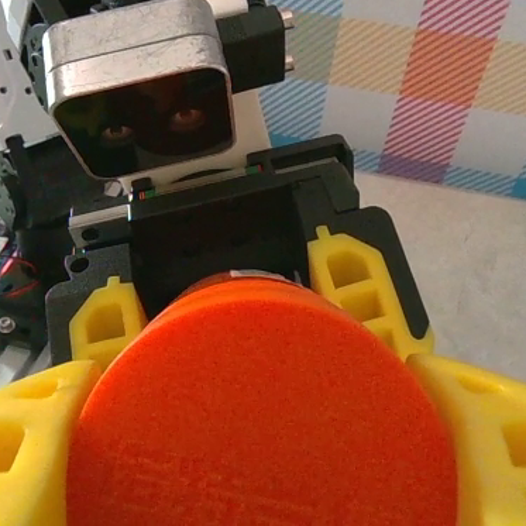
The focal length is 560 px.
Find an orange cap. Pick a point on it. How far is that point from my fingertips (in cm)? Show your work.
Where the fingertips would meet: at (226, 398), depth: about 9.3 cm
Orange cap: at (257, 406), depth: about 7.1 cm
Ahead = object depth - fingertip depth = 7.1 - 9.3 = -2.2 cm
Right of the fingertips: about 0.4 cm
Down from the fingertips: about -0.7 cm
Total distance = sqrt(ahead^2 + right^2 + down^2) = sqrt((-2.2)^2 + 0.4^2 + (-0.7)^2) = 2.3 cm
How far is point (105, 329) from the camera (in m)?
0.154
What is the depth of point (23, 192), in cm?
43.1
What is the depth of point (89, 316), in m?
0.152
